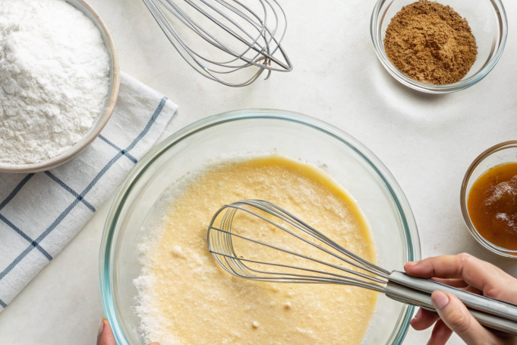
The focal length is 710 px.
(1) Give me the depth of the bowl of flour @ column 20, row 77. Answer in inches. Round it. Say it as you would aloud.
Solution: nineteen inches
(2) Say the depth of the stainless steel whisk @ column 351, row 270. Answer in inches. Round it. Say it as you would aloud.
Solution: nineteen inches
(3) Report the depth value at the glass mixing bowl @ column 258, row 142. Answer in inches. Round it. Say it as you would aloud.
Solution: twenty-one inches
(4) How far does the camera sit from the bowl of batter @ column 253, row 318? Answer in inches. Round it. Say it as you would aloud.
Solution: twenty inches
(5) how far the glass mixing bowl @ column 258, row 142 from the bowl of batter @ column 253, row 318
Answer in inches. Round it. Say it as you would aloud.
Solution: five inches
(6) So how far away from us is point column 514, row 177 in this picture? Answer in inches. Round it. Say it as you would aloud.
Solution: twenty-one inches
